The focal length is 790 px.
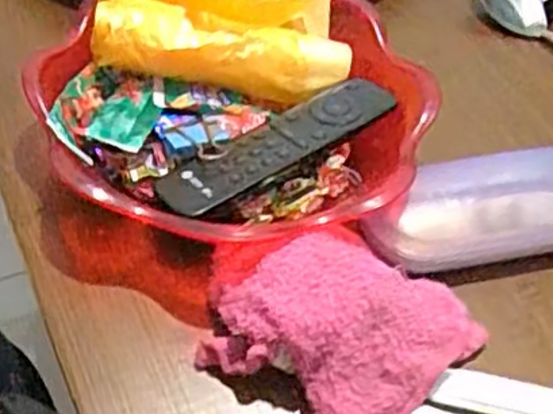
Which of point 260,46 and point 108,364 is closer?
point 108,364

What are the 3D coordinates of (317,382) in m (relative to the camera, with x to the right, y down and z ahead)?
(0.017, 0.076, 0.347)

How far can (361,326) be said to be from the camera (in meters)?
0.35

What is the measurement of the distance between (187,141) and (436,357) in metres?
0.17

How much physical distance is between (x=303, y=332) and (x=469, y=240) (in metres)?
0.12

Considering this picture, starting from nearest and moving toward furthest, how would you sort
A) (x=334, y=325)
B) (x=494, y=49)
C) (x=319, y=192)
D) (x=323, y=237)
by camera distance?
(x=334, y=325), (x=323, y=237), (x=319, y=192), (x=494, y=49)

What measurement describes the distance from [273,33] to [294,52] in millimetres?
16

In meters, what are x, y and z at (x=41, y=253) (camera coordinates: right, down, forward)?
(-0.122, 0.024, 0.402)

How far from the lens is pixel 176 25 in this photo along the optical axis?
0.43 meters

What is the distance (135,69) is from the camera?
1.443 ft

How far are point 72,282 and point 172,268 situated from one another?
0.05 m

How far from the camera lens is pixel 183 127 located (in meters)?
0.43

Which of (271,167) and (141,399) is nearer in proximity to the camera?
(141,399)

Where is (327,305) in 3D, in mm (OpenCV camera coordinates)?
(22, 43, 348)

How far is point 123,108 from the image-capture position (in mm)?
430

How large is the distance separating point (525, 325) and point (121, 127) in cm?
23.0

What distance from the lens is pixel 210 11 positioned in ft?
1.46

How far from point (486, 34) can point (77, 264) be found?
0.34 metres

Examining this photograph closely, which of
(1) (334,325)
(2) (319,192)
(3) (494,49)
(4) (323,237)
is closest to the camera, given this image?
(1) (334,325)

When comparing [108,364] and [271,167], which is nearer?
[108,364]

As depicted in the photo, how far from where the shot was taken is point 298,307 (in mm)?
346

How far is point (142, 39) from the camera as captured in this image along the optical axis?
428 mm

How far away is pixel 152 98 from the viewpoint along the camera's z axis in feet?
1.44
